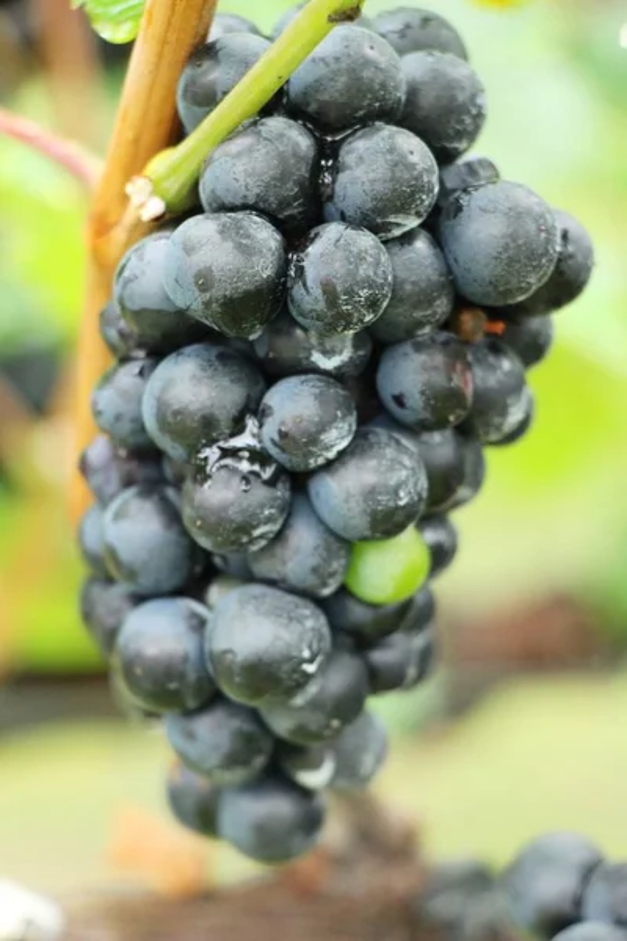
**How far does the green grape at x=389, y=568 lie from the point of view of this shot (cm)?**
21.4 centimetres.

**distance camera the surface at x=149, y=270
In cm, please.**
20.4 centimetres.

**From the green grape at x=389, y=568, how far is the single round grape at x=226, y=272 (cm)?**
4.6 centimetres.

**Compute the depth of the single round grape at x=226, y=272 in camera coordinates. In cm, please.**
19.1 centimetres.

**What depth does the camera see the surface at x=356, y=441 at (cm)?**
20.9 centimetres.

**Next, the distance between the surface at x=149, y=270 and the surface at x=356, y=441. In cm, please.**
3.3 centimetres.

